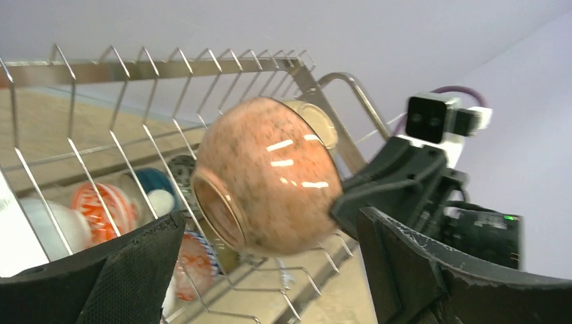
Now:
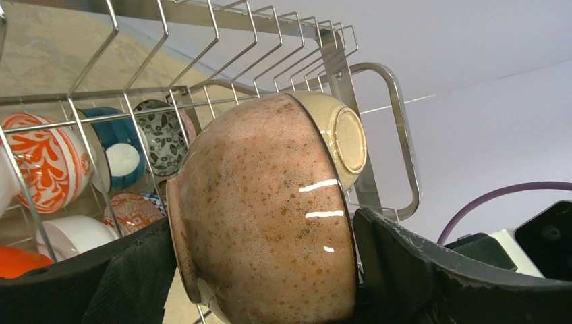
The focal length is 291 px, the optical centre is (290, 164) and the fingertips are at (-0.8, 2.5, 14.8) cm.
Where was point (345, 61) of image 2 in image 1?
[313, 79]
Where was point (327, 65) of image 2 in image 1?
[300, 86]
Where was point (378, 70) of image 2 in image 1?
[340, 77]
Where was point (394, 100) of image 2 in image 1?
[361, 98]
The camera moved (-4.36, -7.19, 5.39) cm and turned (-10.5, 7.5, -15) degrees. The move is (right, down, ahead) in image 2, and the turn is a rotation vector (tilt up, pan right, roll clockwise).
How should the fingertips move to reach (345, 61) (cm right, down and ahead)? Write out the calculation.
Same point in image 1: (313, 79)
Lens distortion: small
Corrected for the turn = (313, 79) rotated by (10.5, -7.5, 15) degrees = (305, 23)
Shift in x = 305 - 345 = -40 px
Pixels from centre = 305 - 290 = 15 px
Depth = (focal length × move right - pixels from centre × move ahead) / shift = (291 × (-4.36) - 15 × 5.39) / (-40) = (-1268.76 - 80.85) / (-40) = -1349.61 / (-40) = 33.7 cm
Right of the camera = (x - centre x) × depth / focal length = (345 - 290) × 33.7 / 291 = 6.4 cm
Down from the camera = (y - centre y) × depth / focal length = (61 - 164) × 33.7 / 291 = -11.9 cm
Offset = (right, down, depth) - fingertips = (6.4, -11.9, 33.7) - (-0.8, 2.5, 14.8) = (7.2, -14.4, 18.9) cm
Would the fingertips close on that exact spot? no
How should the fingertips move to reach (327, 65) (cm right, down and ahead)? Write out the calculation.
Same point in image 1: (300, 86)
Lens distortion: small
Corrected for the turn = (300, 86) rotated by (10.5, -7.5, 15) degrees = (290, 26)
Shift in y = 26 - 65 = -39 px
Pixels from centre = 26 - 164 = -138 px
Depth = (focal length × move down - pixels from centre × move ahead) / shift = (291 × (-7.19) - (-138) × 5.39) / (-39) = (-2092.29 - (-743.82)) / (-39) = -1348.47 / (-39) = 34.6 cm
Right of the camera = (x - centre x) × depth / focal length = (327 - 290) × 34.6 / 291 = 4.4 cm
Down from the camera = (y - centre y) × depth / focal length = (65 - 164) × 34.6 / 291 = -11.8 cm
Offset = (right, down, depth) - fingertips = (4.4, -11.8, 34.6) - (-0.8, 2.5, 14.8) = (5.2, -14.3, 19.8) cm
Would the fingertips close on that exact spot? no
